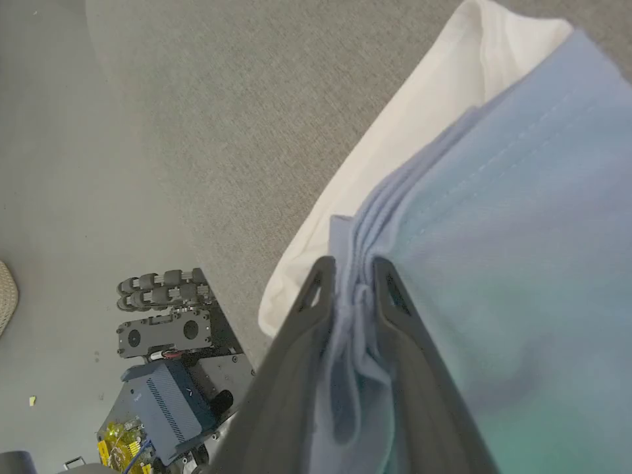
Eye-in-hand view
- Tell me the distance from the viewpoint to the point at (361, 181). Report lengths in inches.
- 6in
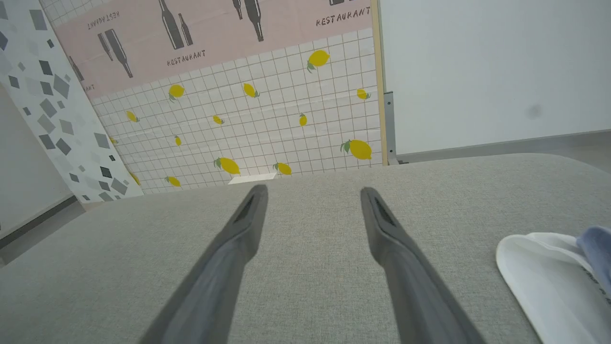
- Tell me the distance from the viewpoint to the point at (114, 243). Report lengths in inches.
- 15in
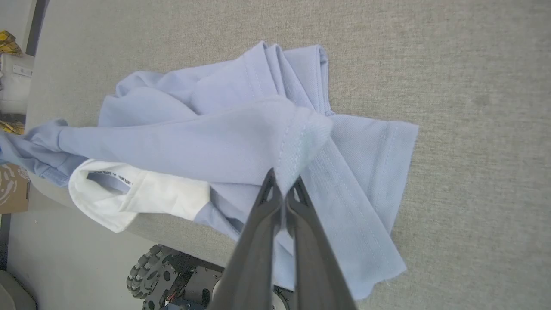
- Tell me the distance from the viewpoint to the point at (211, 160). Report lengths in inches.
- 6in
